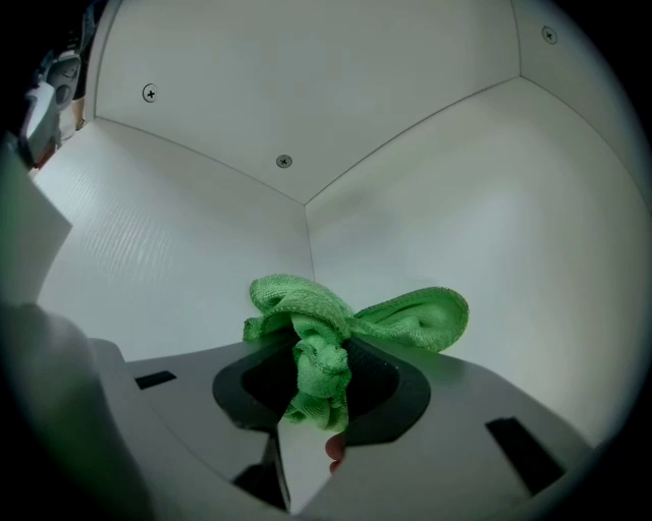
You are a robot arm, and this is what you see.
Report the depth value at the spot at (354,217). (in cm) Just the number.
15.8
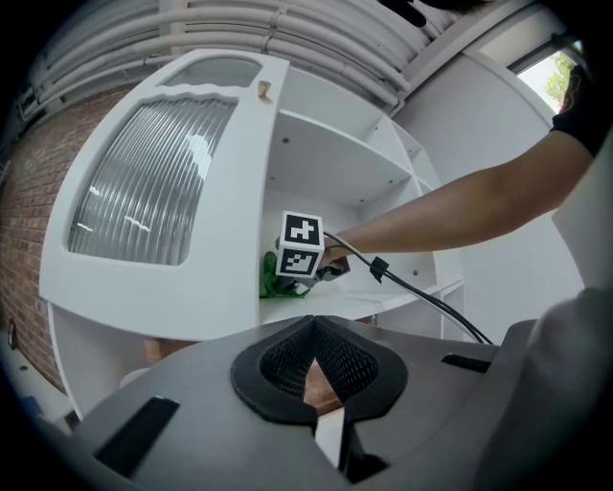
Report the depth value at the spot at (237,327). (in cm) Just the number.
10.0
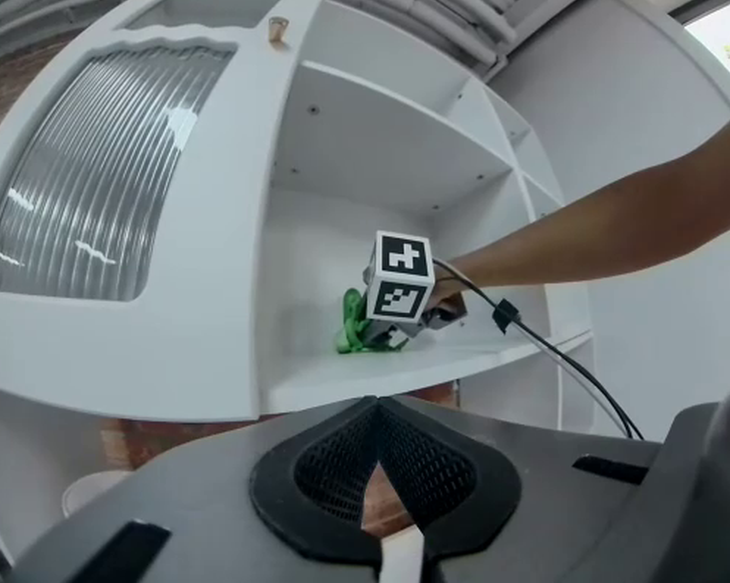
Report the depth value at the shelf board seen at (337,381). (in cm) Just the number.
14.4
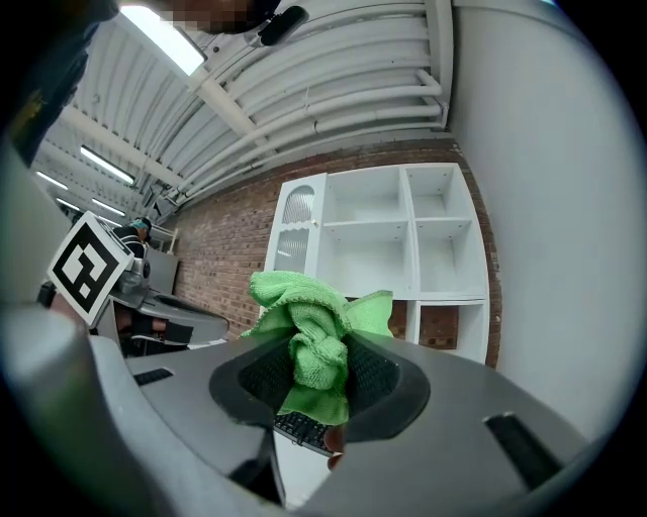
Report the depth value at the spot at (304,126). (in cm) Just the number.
109.2
